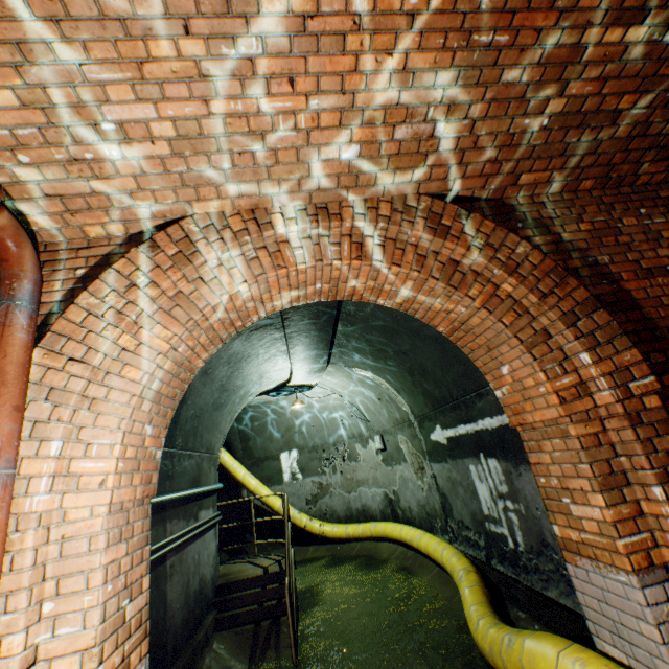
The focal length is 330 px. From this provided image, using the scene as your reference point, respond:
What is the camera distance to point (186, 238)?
8.51 ft

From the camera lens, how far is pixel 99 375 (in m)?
2.29

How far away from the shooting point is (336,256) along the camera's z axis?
2818 mm

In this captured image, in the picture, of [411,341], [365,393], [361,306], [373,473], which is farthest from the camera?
[373,473]

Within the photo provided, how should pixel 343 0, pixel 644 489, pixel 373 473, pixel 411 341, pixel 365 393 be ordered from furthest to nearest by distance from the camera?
pixel 373 473 → pixel 365 393 → pixel 411 341 → pixel 644 489 → pixel 343 0

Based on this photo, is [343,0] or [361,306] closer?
[343,0]

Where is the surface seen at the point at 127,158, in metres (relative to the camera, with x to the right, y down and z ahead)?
(-1.40, -1.18, 2.25)

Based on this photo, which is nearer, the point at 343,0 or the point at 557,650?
the point at 343,0

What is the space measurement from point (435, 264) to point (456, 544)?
620 centimetres

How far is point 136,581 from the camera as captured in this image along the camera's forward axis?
7.51 feet

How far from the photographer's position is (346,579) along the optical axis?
8.05m

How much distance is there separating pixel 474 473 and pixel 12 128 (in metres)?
6.42

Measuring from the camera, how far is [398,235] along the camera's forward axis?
288 cm

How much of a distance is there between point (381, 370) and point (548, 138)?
521 cm

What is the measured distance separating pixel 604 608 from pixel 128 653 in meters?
3.22

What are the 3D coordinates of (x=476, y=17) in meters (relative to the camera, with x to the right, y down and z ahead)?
(0.83, -1.86, 1.96)

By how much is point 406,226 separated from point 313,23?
1445 millimetres

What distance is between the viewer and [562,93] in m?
2.44

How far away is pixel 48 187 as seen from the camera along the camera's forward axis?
7.57 ft

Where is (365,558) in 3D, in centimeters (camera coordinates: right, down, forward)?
(81, 587, 876)

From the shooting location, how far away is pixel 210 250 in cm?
259

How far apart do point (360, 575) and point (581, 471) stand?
734 cm
